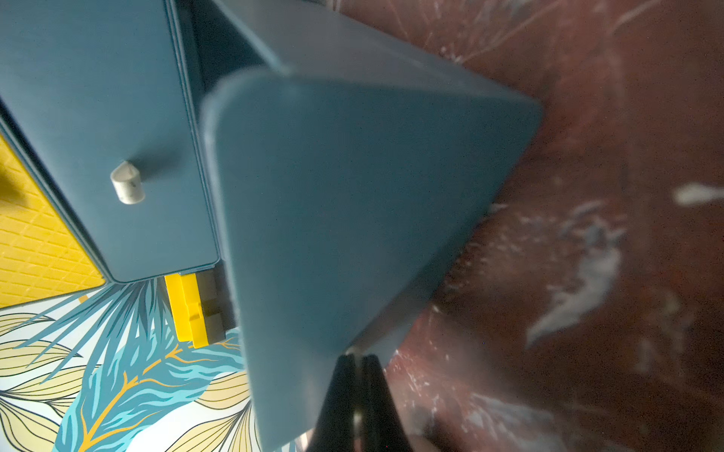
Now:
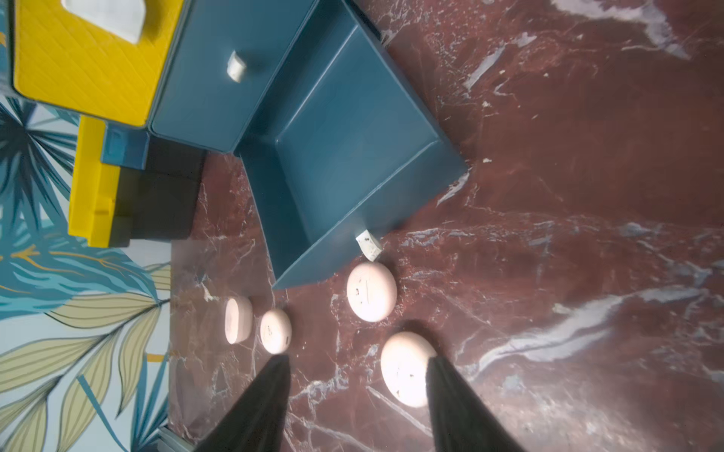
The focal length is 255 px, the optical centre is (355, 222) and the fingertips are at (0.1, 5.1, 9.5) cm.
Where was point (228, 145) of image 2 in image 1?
[209, 253]
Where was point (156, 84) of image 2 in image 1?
[78, 244]
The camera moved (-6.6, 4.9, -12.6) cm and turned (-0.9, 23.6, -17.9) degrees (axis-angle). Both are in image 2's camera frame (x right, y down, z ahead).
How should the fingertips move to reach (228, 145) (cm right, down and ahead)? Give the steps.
Match in image 1: (209, 253)
Lens distortion: small
With the camera's turn undone = (209, 253) rotated by (0.9, -23.6, 17.9) degrees = (10, 173)
Parallax in x = 10 − 228 = -218 px
Pixels from centre = 10 − 355 = -345 px
Depth = (focal length × move right − pixels from centre × move ahead) / parallax = (255 × (-6.6) − (-345) × (-12.6)) / (-218) = (-1683 − 4347) / (-218) = -6030 / (-218) = 27.7 cm
Right of the camera ≈ -13.8 cm
Down from the camera ≈ -7.8 cm
From the fingertips = (right, down, depth) − fingertips = (-13.8, -7.8, 27.7) − (0.1, 5.1, 9.5) = (-13.9, -12.9, 18.2) cm
Would closing now pinch that exact spot? no
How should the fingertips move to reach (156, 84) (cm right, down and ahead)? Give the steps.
Match in image 1: (78, 244)
Lens distortion: small
With the camera's turn undone = (78, 244) rotated by (0.9, -23.6, 17.9) degrees = (-365, 55)
Parallax in x = -365 − 156 = -521 px
Pixels from centre = -365 − 355 = -720 px
Depth = (focal length × move right − pixels from centre × move ahead) / parallax = (255 × (-6.6) − (-720) × (-12.6)) / (-521) = (-1683 − 9072) / (-521) = -10755 / (-521) = 20.6 cm
Right of the camera ≈ -16.1 cm
Down from the camera ≈ -10.4 cm
From the fingertips = (right, down, depth) − fingertips = (-16.1, -10.4, 20.6) − (0.1, 5.1, 9.5) = (-16.2, -15.5, 11.1) cm
Would closing now pinch that exact spot? no
